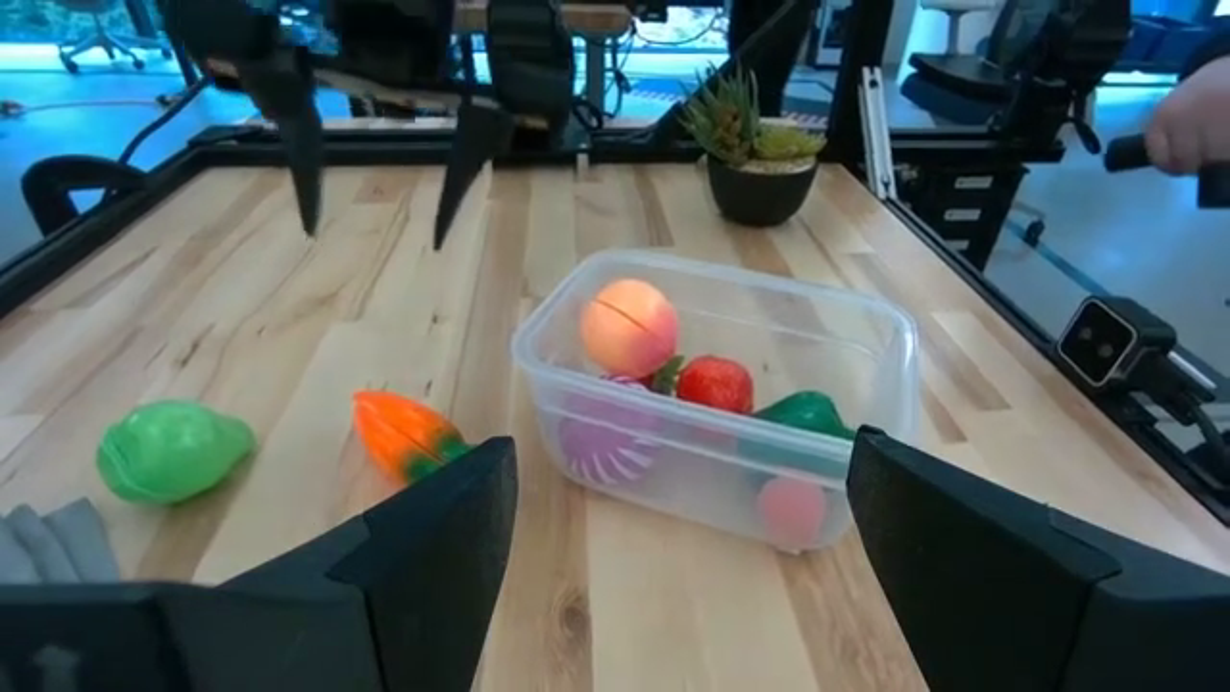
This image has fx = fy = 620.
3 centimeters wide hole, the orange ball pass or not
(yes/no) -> No.
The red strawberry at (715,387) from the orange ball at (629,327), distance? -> About 5.6 centimeters.
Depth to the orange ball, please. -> About 31.2 centimeters.
